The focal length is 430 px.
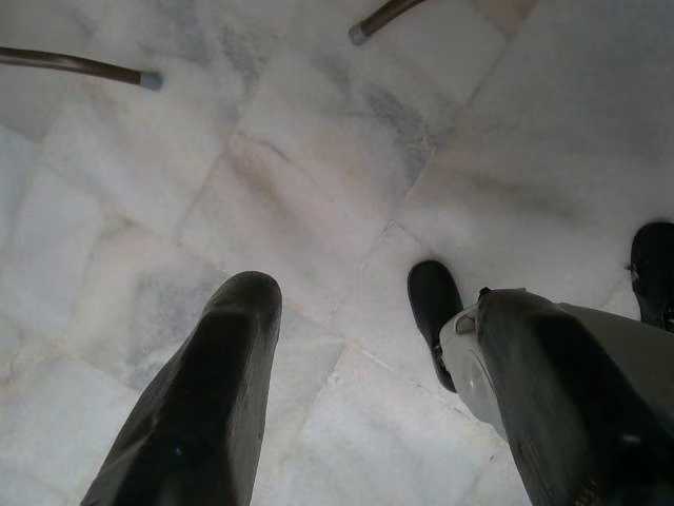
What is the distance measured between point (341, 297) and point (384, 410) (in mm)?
188

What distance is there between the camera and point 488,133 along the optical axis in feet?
2.00

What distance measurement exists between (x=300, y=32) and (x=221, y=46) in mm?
122

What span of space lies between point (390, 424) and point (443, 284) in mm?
239

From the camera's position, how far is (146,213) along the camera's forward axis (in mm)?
680

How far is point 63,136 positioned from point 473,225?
2.148 ft

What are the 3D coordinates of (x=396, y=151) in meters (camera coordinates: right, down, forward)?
(0.082, -0.145, 0.627)

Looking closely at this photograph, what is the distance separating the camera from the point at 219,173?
0.66 m

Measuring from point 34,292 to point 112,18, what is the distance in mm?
461

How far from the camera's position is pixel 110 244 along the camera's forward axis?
69.2 cm

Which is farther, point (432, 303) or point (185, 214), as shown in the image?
point (185, 214)

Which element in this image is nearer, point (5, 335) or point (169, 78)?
point (169, 78)

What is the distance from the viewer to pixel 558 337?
0.07 metres

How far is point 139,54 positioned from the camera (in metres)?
0.66

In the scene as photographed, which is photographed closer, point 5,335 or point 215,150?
point 215,150

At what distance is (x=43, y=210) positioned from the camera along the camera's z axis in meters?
0.69

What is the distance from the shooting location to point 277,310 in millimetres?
97

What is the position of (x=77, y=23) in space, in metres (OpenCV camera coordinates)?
(-0.409, -0.352, 0.662)

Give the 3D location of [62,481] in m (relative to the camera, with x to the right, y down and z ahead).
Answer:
(-0.481, 0.399, 0.737)

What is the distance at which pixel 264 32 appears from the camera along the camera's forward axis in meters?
0.63

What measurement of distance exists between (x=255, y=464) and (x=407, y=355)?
0.60 meters
